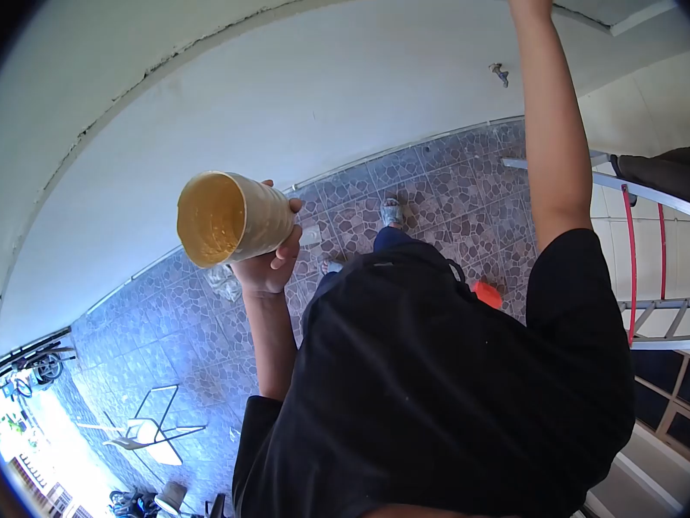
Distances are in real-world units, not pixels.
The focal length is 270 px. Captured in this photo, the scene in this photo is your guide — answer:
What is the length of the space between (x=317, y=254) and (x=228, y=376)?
40.30 inches

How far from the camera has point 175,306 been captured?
4.851ft

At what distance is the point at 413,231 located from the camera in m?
1.416

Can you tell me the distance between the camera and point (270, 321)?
36.8 cm

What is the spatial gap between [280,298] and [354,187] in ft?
3.649

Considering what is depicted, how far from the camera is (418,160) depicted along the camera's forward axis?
4.506 feet

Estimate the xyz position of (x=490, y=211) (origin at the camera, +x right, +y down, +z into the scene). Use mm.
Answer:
(857, -282, 1389)

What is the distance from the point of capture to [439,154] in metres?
1.369

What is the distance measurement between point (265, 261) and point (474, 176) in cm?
143.9

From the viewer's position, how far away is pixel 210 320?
1.486 meters

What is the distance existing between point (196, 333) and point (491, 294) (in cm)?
188.9

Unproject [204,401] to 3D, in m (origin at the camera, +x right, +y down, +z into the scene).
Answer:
(-1.043, 1.034, 1.543)

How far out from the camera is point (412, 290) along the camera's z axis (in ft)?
1.023

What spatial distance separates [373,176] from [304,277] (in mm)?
668

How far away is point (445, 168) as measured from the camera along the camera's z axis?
4.496 ft

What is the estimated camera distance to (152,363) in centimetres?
153.1

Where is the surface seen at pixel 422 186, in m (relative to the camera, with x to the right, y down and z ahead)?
(0.424, -0.400, 1.385)
